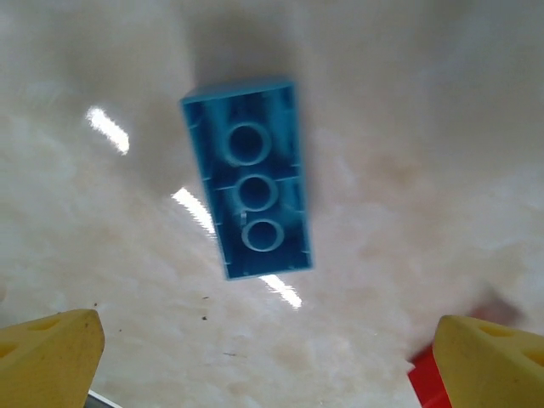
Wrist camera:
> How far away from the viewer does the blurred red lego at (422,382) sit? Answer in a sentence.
The photo places the blurred red lego at (422,382) at a depth of 6.7 inches.
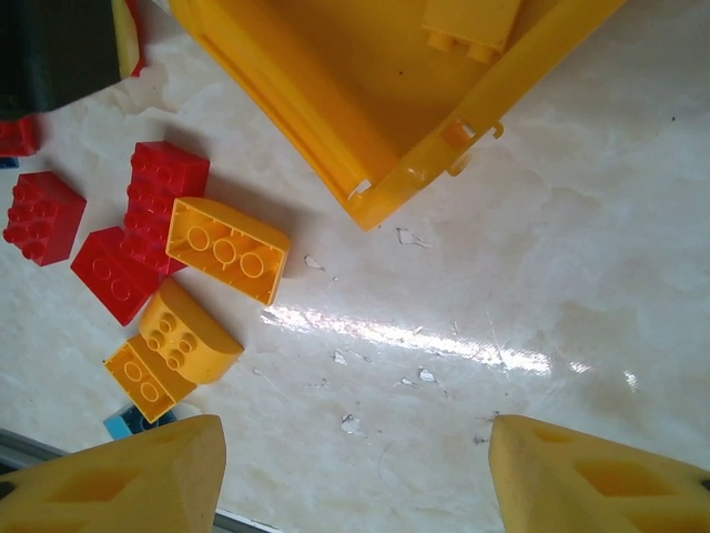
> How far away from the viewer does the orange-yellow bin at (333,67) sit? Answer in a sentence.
The photo places the orange-yellow bin at (333,67) at a depth of 7.4 inches.
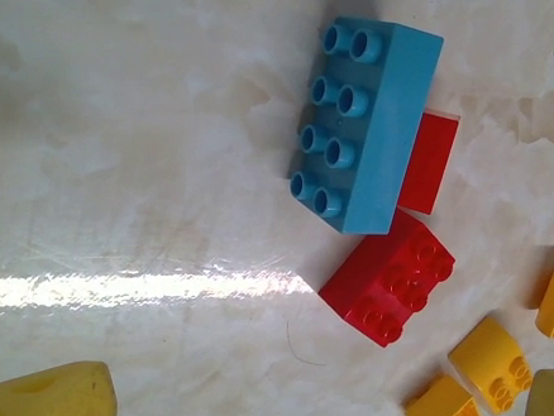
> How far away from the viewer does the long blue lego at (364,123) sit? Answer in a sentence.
The photo places the long blue lego at (364,123) at a depth of 5.7 inches.
